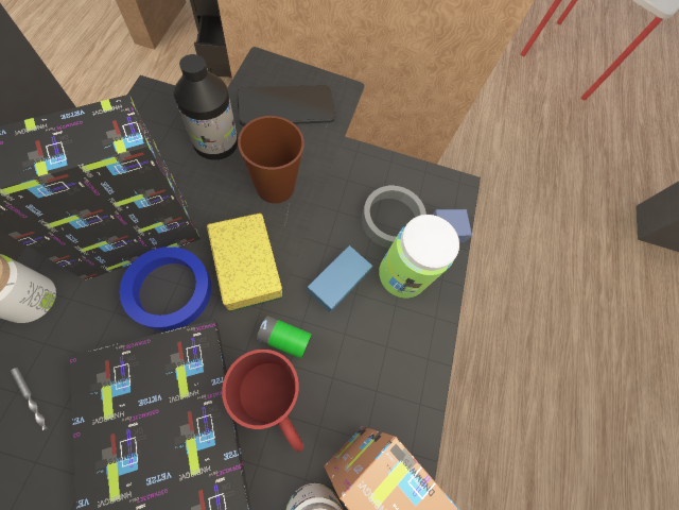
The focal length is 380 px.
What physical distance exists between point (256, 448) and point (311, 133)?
46.1 cm

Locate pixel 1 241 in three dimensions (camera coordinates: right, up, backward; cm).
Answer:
(-62.7, 2.5, -69.9)

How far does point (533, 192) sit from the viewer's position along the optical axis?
1.643 m

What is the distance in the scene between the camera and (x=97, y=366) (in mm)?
430

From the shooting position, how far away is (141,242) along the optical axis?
46.8 cm

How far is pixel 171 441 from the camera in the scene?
16.18 inches

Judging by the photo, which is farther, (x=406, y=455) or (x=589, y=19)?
(x=589, y=19)

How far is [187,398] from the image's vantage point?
428mm

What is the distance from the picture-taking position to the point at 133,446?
0.405 meters

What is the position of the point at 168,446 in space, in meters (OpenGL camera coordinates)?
(-0.186, -0.208, -0.409)

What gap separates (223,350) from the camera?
476 millimetres

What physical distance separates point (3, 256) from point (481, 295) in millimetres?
1376

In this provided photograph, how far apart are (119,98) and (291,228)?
0.858 feet

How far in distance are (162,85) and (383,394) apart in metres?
0.586

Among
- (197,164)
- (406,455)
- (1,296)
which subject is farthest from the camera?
(197,164)

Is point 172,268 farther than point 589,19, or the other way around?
point 589,19

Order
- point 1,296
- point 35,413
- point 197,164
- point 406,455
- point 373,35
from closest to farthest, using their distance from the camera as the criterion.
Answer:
1. point 406,455
2. point 1,296
3. point 35,413
4. point 197,164
5. point 373,35

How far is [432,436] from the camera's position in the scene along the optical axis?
46.6 centimetres

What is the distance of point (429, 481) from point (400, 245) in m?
0.235

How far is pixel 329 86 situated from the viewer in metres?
0.655

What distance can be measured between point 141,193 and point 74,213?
0.063 metres

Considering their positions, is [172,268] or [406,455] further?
[172,268]

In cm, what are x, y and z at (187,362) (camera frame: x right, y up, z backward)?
(-17.8, -12.6, -44.2)
